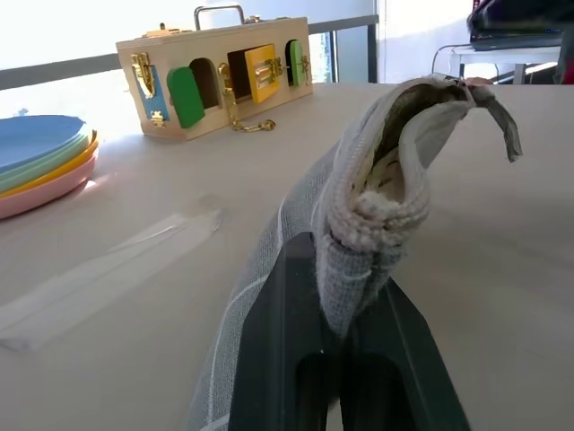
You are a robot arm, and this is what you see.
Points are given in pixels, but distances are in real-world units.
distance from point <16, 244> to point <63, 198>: 8 cm
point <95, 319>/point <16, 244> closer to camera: point <95, 319>
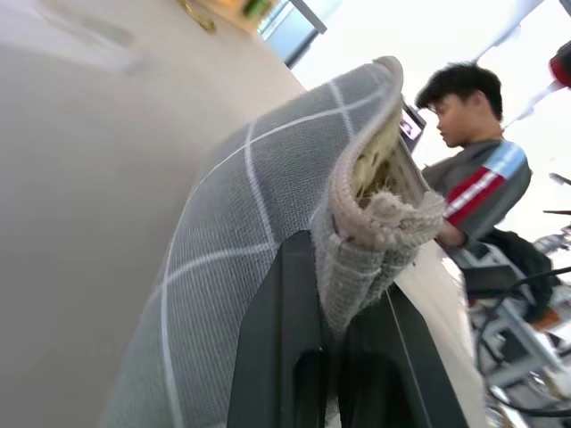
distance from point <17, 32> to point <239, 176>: 15 cm
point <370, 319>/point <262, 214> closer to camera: point <370, 319>
